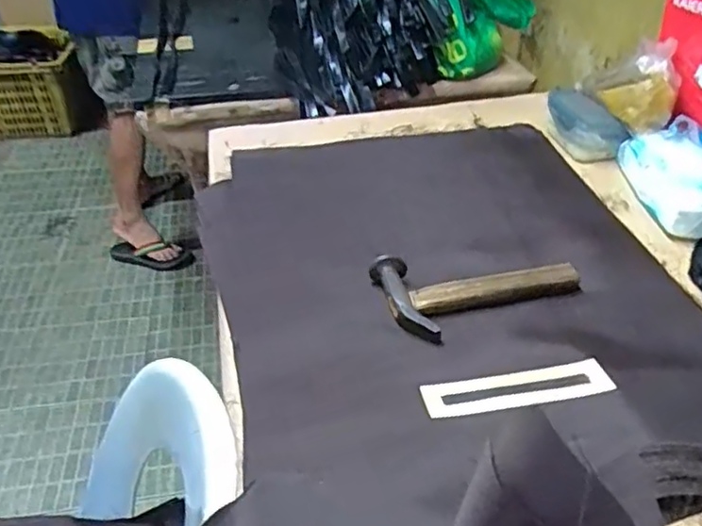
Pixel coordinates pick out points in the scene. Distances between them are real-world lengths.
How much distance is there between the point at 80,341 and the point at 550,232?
150.9 cm

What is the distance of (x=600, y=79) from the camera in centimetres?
92.8

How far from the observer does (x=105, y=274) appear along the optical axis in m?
2.208

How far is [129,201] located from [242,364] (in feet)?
5.330

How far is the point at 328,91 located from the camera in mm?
1231

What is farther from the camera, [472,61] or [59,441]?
[59,441]

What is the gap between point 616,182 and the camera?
0.890 m

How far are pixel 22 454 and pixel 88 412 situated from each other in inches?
6.86

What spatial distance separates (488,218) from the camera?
77.0cm

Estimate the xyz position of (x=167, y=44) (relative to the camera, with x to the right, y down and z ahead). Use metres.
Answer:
(-0.415, -0.495, 1.502)

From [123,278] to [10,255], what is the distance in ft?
1.169

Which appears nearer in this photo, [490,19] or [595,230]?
[595,230]

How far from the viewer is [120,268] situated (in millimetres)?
2205

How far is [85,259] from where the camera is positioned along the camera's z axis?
2.233 m

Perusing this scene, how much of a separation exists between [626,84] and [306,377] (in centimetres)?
61.6

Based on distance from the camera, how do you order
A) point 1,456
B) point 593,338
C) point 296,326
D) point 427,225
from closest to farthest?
point 593,338 → point 296,326 → point 427,225 → point 1,456

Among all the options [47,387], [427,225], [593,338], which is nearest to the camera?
[593,338]

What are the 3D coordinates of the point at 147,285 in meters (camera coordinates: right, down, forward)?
(-0.642, 0.070, 2.094)

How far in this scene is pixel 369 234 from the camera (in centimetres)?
76.0

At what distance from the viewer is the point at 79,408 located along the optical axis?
168.1 cm

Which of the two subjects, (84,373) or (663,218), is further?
(84,373)

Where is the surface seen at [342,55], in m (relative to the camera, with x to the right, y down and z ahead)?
(-0.015, -0.391, 1.235)

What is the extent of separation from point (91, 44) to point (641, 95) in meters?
1.673
